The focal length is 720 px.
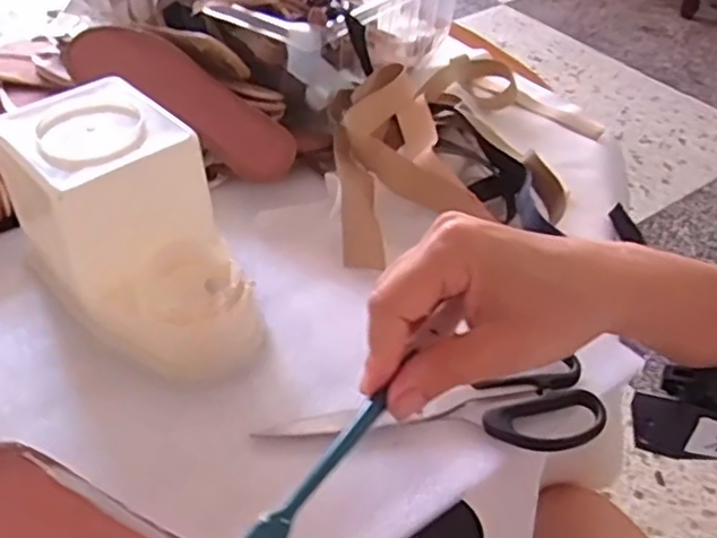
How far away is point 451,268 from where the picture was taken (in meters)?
0.300

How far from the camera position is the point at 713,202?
5.608 feet

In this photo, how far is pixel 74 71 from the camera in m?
0.607

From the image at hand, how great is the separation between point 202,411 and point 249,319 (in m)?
0.062

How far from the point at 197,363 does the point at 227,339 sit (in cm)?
2.4

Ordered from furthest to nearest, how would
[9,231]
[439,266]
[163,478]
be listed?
1. [9,231]
2. [163,478]
3. [439,266]

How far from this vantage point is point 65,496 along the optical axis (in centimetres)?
27.5

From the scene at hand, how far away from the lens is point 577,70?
79.76 inches

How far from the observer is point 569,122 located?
0.690 meters

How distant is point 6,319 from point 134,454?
0.516ft

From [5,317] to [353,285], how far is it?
0.756 ft

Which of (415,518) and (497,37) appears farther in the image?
(497,37)

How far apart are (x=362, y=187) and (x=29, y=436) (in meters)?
0.283

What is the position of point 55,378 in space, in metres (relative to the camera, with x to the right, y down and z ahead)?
(-0.184, 0.066, 0.437)

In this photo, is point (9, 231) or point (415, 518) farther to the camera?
point (9, 231)

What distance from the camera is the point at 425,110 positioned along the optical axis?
617 millimetres

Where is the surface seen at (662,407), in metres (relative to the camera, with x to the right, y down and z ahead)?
(0.149, 0.068, 0.353)

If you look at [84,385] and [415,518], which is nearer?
[415,518]

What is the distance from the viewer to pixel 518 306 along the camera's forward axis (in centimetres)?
30.1

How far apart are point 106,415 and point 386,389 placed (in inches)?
7.35

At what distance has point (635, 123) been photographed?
6.244 ft

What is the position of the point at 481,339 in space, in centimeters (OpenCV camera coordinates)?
(5.2, 3.0, 30.4)

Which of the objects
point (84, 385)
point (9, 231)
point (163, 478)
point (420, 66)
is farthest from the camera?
point (420, 66)
